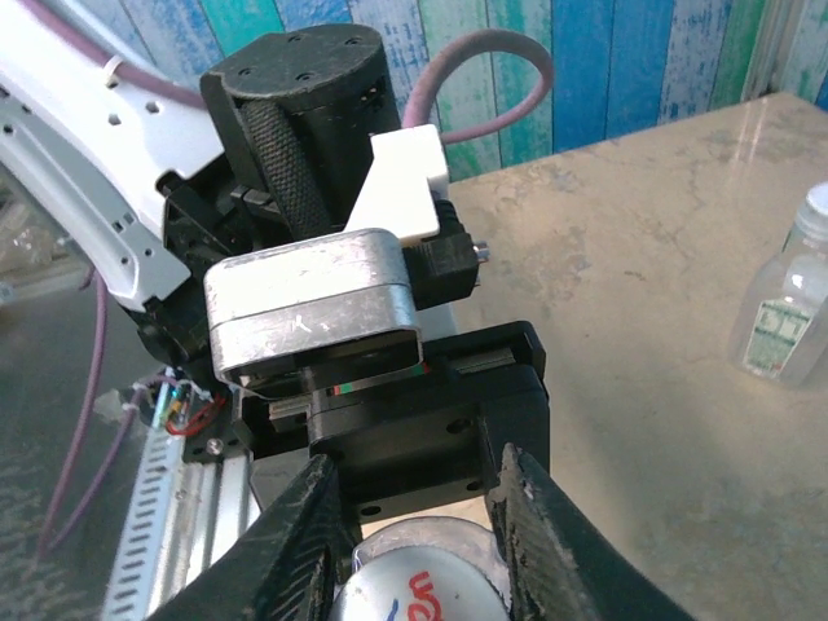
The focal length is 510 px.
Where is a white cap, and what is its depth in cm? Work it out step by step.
Location: (811, 216)
Endpoints: (811, 190), (811, 237)
Apparent size = 237 - 190 = 47 px
Actual size ≈ 2.9 cm
Distance = focal length · actual size / apparent size = 510 · 2.9 / 47 = 31.5 cm
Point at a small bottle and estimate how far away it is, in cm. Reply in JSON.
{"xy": [780, 330], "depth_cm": 36.8}
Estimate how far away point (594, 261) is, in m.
0.544
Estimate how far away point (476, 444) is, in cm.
16.8
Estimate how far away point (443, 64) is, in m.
0.142
